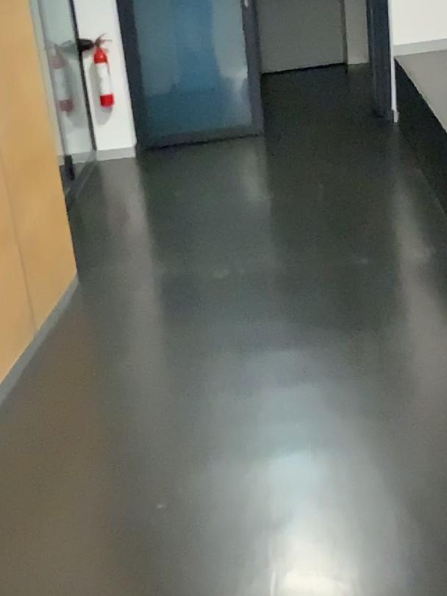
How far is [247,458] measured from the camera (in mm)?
3661

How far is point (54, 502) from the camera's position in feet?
11.5

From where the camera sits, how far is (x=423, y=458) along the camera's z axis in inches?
139

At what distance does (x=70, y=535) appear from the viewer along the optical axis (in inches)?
129

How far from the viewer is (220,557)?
3.03 meters
